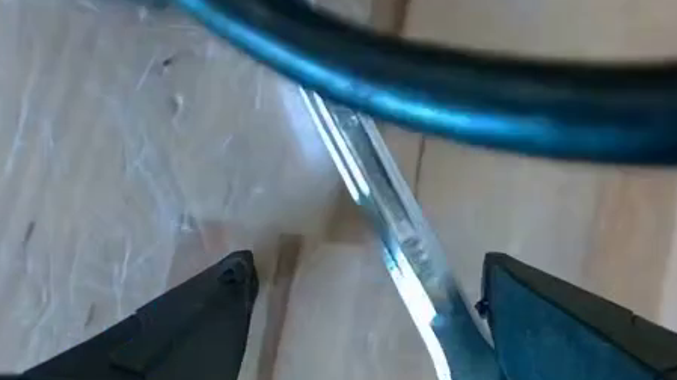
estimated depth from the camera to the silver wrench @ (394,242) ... 0.111 m
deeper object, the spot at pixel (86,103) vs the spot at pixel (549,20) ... The spot at pixel (549,20)
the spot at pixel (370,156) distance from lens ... 0.110 m
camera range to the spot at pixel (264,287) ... 0.110 m
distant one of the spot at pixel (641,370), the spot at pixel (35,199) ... The spot at pixel (35,199)
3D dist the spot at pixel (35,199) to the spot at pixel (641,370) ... 0.108 m
